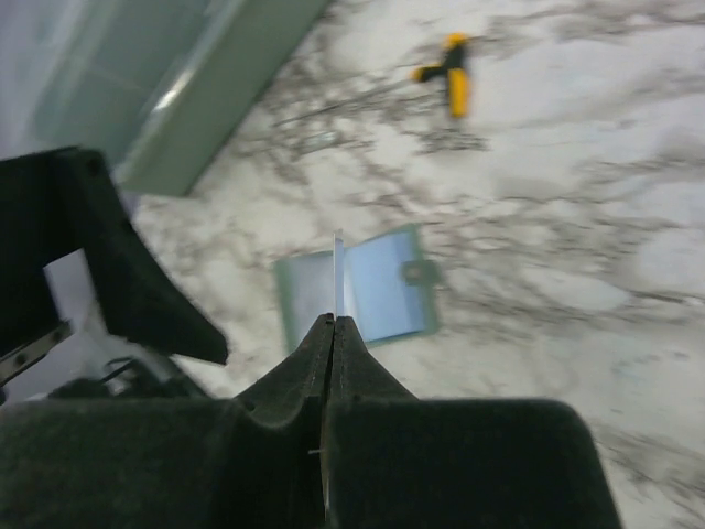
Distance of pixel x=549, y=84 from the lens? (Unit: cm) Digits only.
35
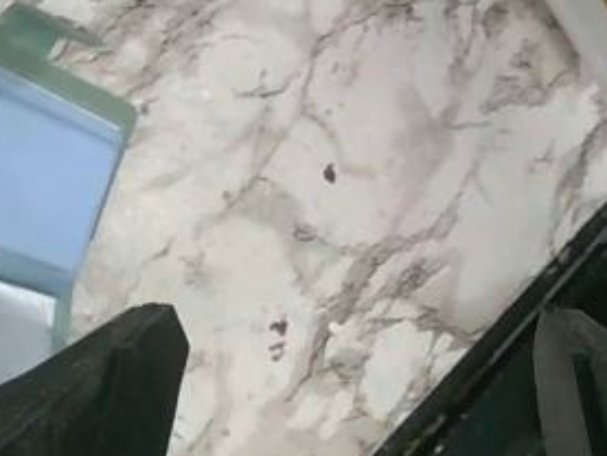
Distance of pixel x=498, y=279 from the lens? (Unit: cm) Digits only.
51
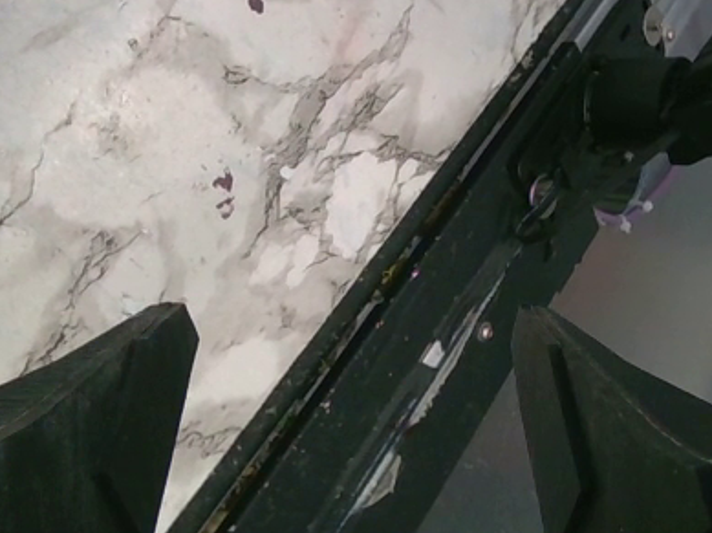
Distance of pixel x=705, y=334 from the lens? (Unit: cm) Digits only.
71
